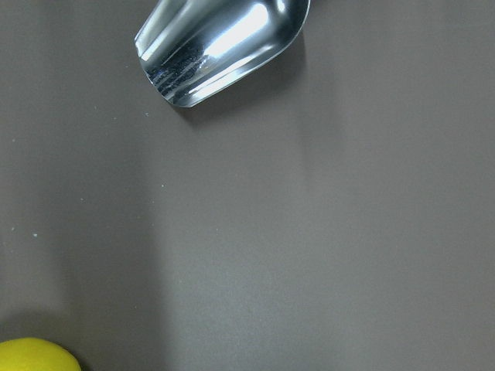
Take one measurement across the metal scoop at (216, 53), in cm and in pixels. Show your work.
True span ≈ 11.3 cm
Endpoints: (138, 53), (278, 53)
Span in pixels = 278 - 138 = 140 px
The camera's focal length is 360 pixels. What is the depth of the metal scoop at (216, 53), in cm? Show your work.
Distance = focal length × true span / span in pixels = 360 × 11.3 / 140 = 29.1 cm
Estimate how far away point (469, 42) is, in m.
0.314
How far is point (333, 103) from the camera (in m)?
0.313
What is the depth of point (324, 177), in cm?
31.8
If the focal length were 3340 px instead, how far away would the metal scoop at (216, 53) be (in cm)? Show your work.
Distance = focal length × true span / span in pixels = 3340 × 11.3 / 140 = 269.6 cm
